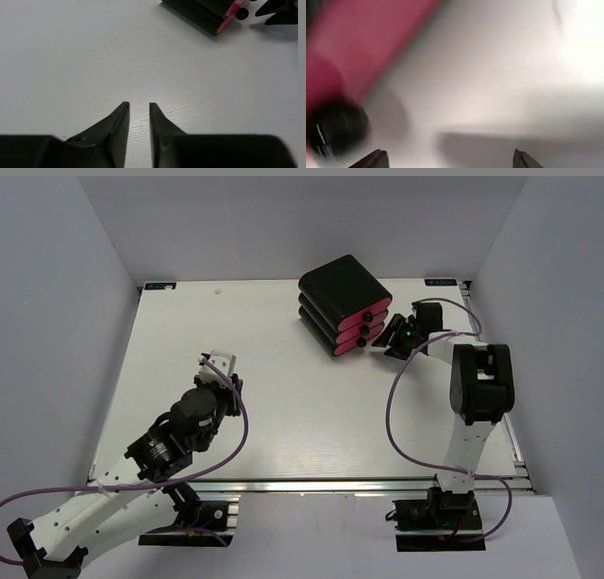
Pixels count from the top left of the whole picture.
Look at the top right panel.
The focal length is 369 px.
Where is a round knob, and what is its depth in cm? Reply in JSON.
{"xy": [334, 128], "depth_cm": 15.6}
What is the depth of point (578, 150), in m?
0.138
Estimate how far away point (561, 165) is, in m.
0.143
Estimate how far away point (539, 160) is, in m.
0.148
